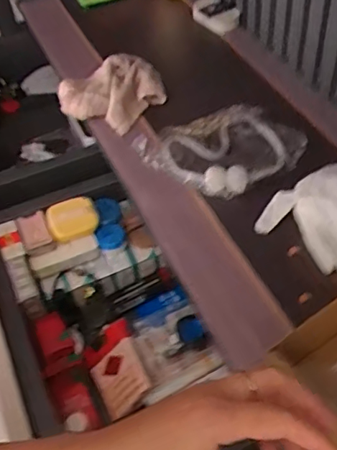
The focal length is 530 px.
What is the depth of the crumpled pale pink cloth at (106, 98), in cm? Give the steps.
Endpoints: (62, 112), (152, 65)
True span ≈ 12.8 cm
Span in the image = √((152 - 62)² + (112 - 65)²) = 102 px
Distance = focal length × true span / span in the image = 530 × 12.8 / 102 = 66.5 cm
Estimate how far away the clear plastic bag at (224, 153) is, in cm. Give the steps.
Endpoints: (132, 144), (306, 139)
True span ≈ 19.5 cm
Span in the image = √((306 - 132)² + (144 - 139)²) = 174 px
Distance = focal length × true span / span in the image = 530 × 19.5 / 174 = 59.4 cm
